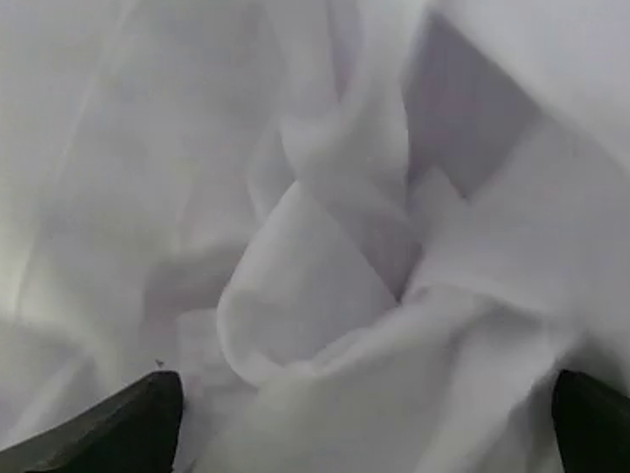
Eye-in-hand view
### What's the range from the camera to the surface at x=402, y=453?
0.132 metres

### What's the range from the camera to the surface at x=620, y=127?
0.138 metres

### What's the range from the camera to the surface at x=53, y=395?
0.163 metres

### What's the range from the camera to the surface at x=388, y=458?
0.132 metres

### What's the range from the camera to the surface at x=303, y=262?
0.143 metres

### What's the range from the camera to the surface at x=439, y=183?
0.149 metres

